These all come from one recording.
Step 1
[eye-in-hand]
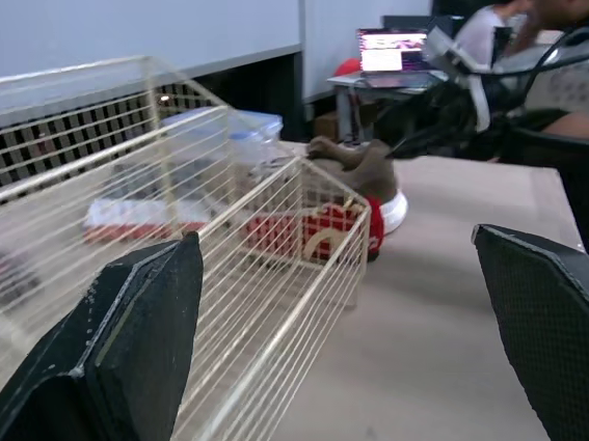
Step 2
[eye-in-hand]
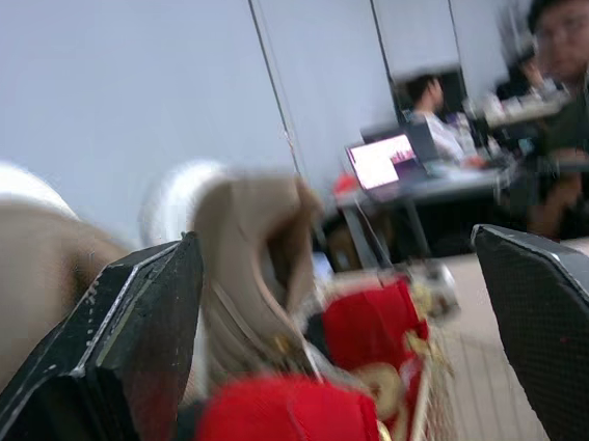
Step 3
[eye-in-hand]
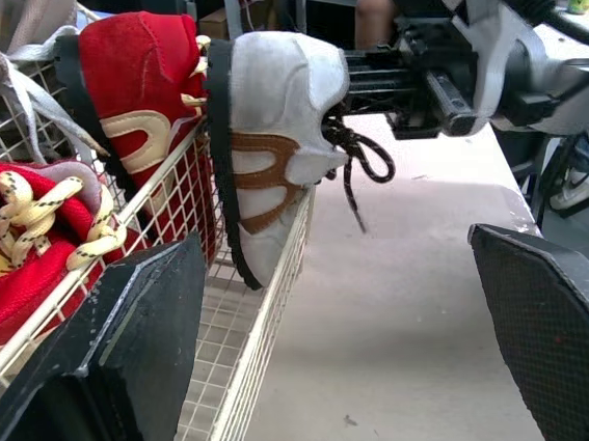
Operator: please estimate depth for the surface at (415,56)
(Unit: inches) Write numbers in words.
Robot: eight inches
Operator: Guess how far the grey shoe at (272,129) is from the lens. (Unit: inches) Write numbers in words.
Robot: seven inches
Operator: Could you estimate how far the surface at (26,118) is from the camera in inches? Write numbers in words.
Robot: seven inches
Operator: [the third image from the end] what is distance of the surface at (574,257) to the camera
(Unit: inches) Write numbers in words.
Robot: three inches
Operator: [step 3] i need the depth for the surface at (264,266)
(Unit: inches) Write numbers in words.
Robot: ten inches
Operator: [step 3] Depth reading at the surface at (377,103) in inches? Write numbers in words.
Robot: eight inches
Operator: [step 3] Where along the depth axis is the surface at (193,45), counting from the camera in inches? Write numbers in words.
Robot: eight inches
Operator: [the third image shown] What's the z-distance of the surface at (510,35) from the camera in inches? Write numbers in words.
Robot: seven inches
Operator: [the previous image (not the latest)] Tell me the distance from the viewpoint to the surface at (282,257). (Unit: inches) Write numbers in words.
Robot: eleven inches
